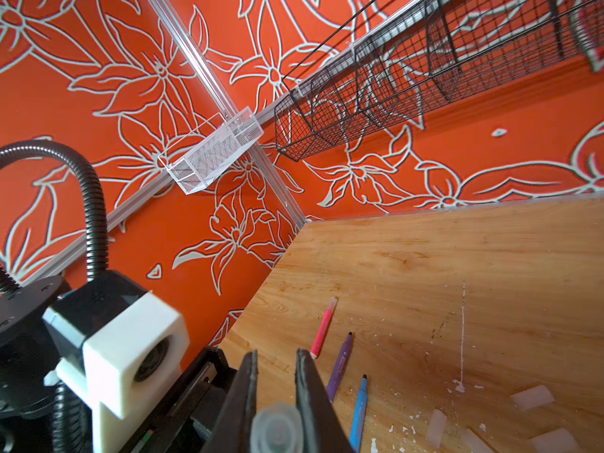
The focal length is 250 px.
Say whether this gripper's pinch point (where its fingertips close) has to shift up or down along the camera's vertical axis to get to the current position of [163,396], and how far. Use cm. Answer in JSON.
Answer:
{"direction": "down", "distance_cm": 4.6}

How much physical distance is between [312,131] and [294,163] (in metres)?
0.180

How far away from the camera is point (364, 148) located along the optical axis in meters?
0.678

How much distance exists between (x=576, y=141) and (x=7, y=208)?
3.480 feet

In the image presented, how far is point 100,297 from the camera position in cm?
10.0

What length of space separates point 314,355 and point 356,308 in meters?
0.126

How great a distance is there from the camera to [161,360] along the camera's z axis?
0.106m

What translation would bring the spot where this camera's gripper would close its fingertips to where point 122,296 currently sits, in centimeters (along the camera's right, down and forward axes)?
(-6.7, -1.9, 0.8)

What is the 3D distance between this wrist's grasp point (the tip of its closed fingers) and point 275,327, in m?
0.581

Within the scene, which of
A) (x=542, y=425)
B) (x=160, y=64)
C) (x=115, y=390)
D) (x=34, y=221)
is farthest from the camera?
(x=160, y=64)

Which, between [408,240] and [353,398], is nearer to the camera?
[353,398]

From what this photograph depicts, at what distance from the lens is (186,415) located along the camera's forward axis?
0.136 metres

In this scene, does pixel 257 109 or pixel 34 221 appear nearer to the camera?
pixel 34 221

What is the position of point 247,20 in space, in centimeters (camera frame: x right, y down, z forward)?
(-13.4, -47.2, 59.5)

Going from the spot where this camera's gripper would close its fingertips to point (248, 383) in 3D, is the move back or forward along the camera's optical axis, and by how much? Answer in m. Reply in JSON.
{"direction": "back", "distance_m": 0.018}

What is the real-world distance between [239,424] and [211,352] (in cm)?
12.8

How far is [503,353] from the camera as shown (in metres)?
0.376

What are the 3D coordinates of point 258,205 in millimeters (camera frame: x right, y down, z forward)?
(-160, -71, 892)

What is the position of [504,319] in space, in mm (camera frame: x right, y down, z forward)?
(292, 127, 405)

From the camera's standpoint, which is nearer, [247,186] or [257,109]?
[257,109]

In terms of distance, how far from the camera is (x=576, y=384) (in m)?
0.323

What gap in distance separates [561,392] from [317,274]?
0.462 metres

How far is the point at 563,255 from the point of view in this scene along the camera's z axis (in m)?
0.431

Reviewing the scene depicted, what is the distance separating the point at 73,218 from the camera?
20.92 inches

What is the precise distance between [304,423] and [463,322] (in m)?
0.453

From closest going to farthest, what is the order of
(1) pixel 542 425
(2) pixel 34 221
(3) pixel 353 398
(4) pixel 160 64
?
(1) pixel 542 425 → (3) pixel 353 398 → (2) pixel 34 221 → (4) pixel 160 64

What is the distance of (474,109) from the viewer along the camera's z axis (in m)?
0.506
